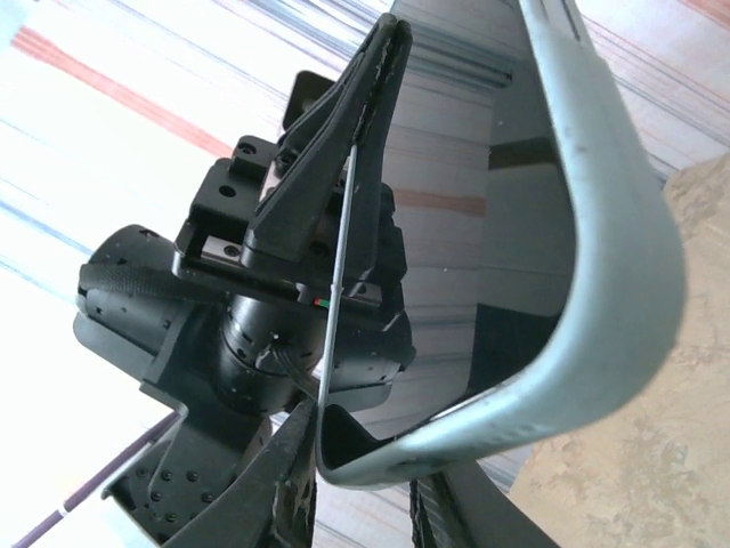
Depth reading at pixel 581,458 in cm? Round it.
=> 50 cm, roughly.
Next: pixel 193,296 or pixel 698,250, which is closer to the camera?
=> Going with pixel 193,296.
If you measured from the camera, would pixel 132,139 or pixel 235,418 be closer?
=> Pixel 235,418 sits closer.
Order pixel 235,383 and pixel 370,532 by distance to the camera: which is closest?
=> The nearer one is pixel 235,383.
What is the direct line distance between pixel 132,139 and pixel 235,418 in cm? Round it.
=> It comes to 57 cm.
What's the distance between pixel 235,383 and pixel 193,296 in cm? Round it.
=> It's about 5 cm.
